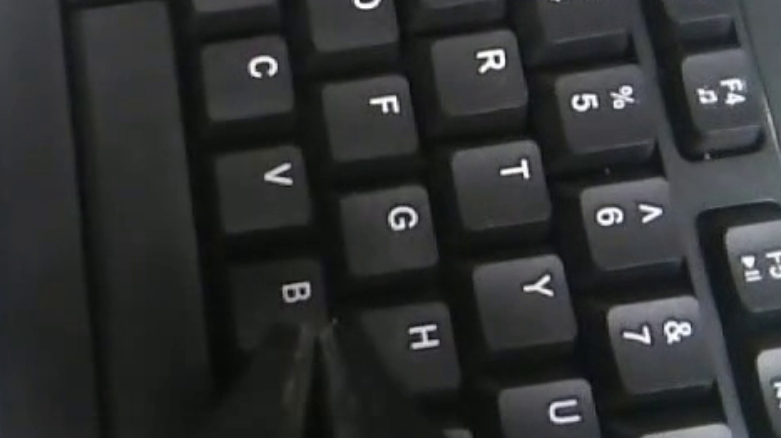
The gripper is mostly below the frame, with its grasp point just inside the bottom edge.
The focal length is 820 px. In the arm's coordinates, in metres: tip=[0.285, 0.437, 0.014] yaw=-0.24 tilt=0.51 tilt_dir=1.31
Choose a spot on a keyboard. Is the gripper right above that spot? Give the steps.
Keyboard: pixel (474, 79)
Where the gripper would land: (314, 421)
Error right in the picture ~ 0.026 m
Error up in the picture ~ 0.056 m
Picture right, in the arm's axes = (cos(yaw), sin(yaw)) = (cos(-0.24), sin(-0.24)) = (0.971, -0.238)
Picture up, in the arm's axes = (-sin(yaw), cos(yaw)) = (0.238, 0.971)
Move = error right * picture right + error up * picture up = 0.026 * (0.971, -0.238) + 0.056 * (0.238, 0.971) = (0.039, 0.048) m
Goal = tip + move = (0.285, 0.437) + (0.039, 0.048) = (0.324, 0.485) m
Length of the move = sqrt(0.039**2 + 0.048**2) = 0.062 m
Lined up (within 0.02 m)? 0.062 >= 0.02, so no
